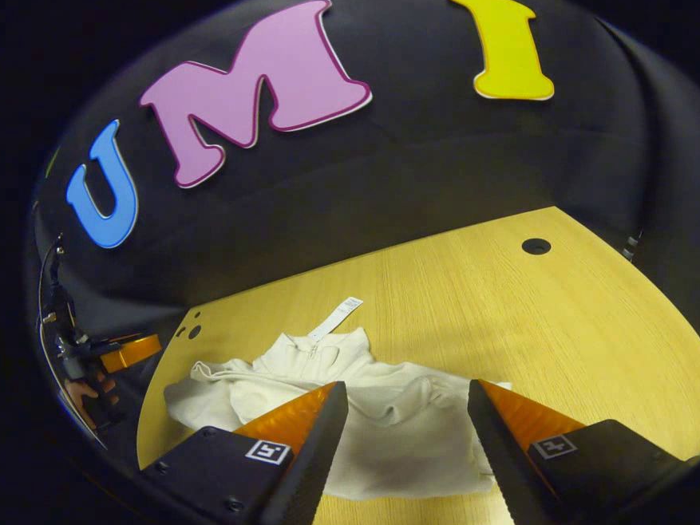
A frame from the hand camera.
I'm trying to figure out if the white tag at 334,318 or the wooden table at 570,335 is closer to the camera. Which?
the wooden table
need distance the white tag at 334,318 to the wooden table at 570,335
385 millimeters
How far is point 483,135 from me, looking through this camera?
305 millimeters
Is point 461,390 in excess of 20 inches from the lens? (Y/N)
N
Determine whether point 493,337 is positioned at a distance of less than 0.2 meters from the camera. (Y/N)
N
